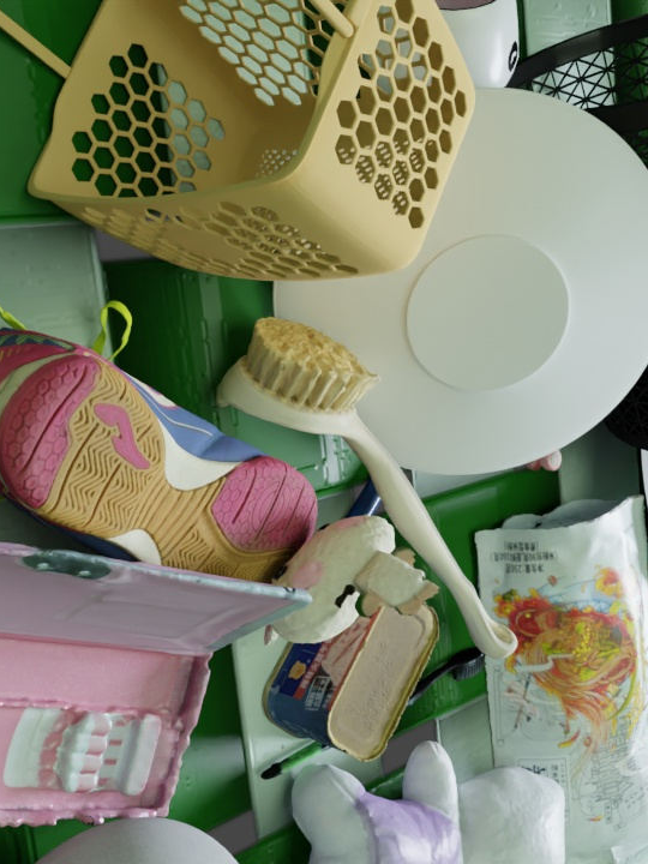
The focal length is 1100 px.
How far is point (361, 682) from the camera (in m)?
0.605
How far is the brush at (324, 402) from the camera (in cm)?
63.1
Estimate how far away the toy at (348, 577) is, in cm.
57.4
